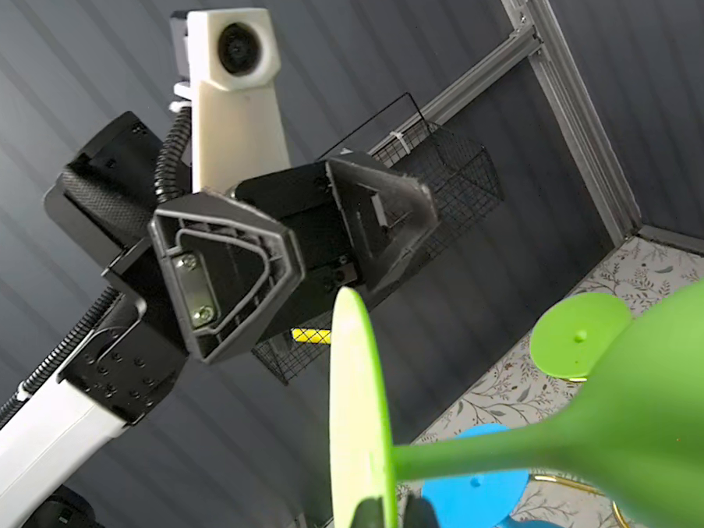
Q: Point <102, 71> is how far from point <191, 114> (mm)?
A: About 487 mm.
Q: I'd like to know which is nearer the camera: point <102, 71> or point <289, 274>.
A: Point <289, 274>.
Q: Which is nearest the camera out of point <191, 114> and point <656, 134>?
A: Point <191, 114>.
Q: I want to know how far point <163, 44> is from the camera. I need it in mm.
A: About 666 mm.
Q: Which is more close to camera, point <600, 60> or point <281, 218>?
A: Point <281, 218>.
